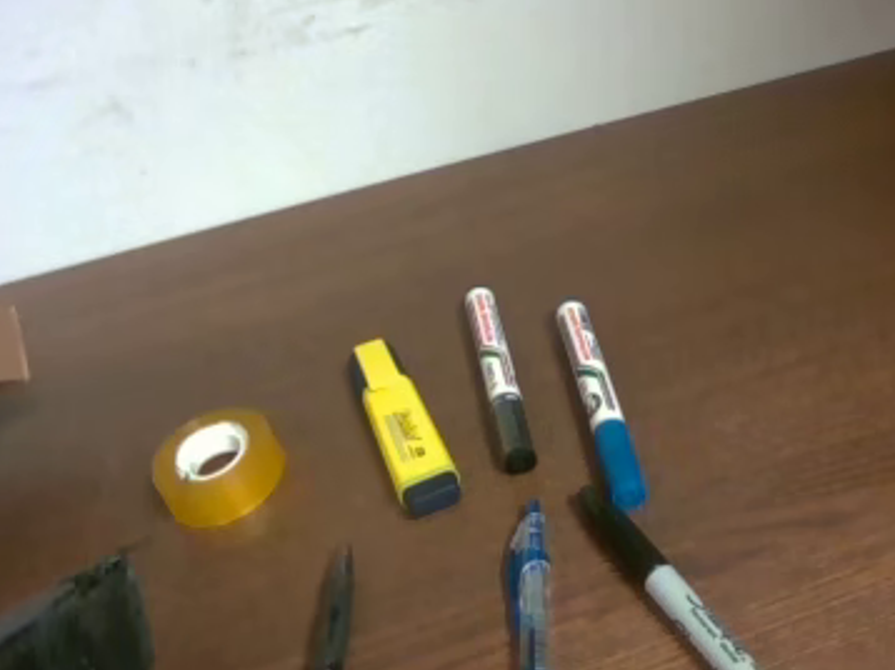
The distance between the lens and the yellow highlighter is 13 inches.
From the hand's current position, the yellow highlighter is to the left.
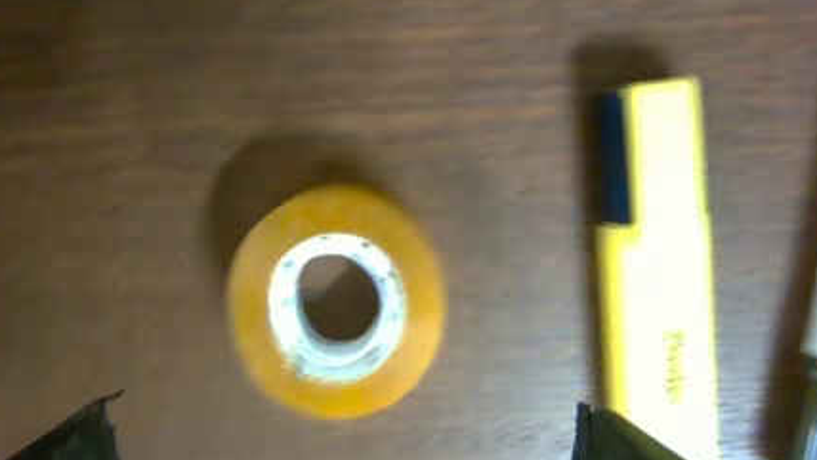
The distance between the lens and the yellow highlighter is 6 inches.
From the hand's current position, the yellow highlighter is to the right.
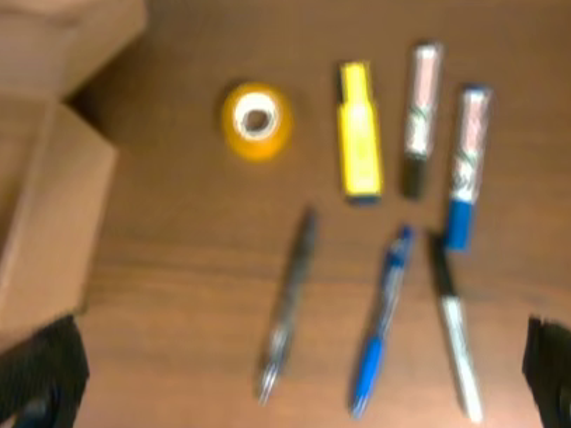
The distance between the lens and the yellow highlighter is 14 inches.
From the hand's current position, the yellow highlighter is to the right.
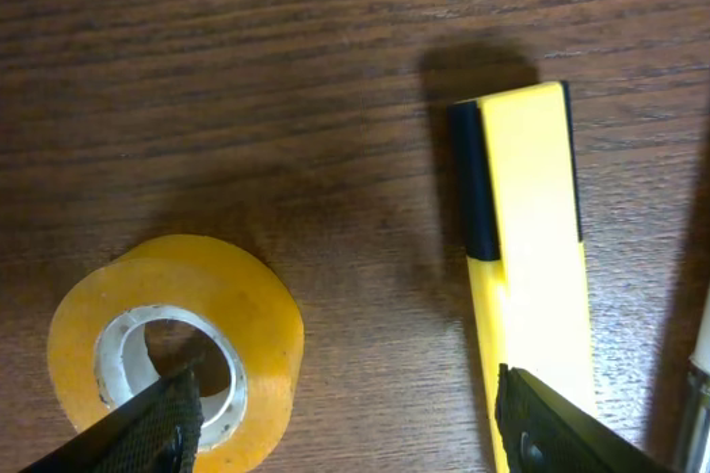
The distance between the lens and the yellow highlighter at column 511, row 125 is 3 inches.
From the hand's current position, the yellow highlighter is to the right.
